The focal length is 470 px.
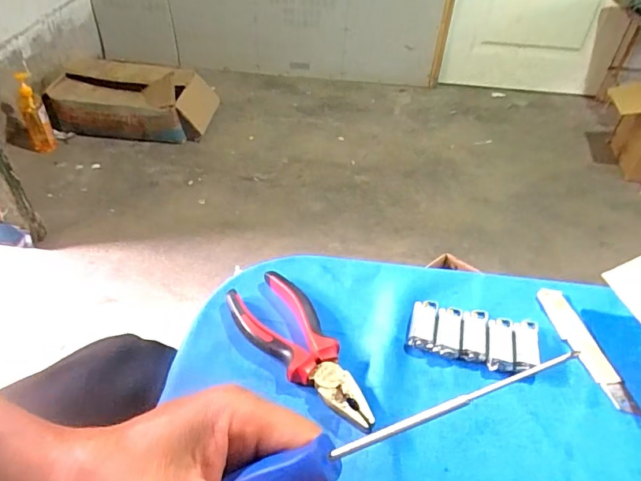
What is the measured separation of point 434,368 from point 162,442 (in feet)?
0.741

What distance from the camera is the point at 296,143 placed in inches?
70.04

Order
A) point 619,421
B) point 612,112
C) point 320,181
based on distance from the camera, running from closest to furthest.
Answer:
point 619,421
point 320,181
point 612,112

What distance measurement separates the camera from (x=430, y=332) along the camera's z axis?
0.375 meters

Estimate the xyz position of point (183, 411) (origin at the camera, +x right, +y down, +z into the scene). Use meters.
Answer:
(-0.062, 0.078, 0.211)

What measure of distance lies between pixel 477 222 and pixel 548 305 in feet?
3.454

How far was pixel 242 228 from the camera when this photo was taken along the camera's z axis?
1.434 m

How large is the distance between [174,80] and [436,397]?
1652mm

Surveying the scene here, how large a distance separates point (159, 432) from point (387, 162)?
1603mm

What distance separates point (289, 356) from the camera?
0.347 metres

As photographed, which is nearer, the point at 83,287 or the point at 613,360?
the point at 613,360

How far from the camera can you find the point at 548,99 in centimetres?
204.8

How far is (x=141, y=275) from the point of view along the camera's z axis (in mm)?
1251

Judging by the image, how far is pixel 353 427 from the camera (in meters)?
0.319

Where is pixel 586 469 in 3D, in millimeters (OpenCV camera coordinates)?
(179, 153, 312)

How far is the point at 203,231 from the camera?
1429 mm

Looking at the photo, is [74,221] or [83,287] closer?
[83,287]

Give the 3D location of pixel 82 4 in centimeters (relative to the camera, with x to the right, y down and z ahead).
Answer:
(-105.1, -104.2, 205.1)

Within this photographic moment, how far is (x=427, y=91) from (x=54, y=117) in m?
1.508

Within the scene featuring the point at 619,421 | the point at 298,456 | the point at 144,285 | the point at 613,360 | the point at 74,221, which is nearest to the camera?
the point at 298,456

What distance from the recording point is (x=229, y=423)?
0.677 ft

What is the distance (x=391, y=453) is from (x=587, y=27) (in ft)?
7.211
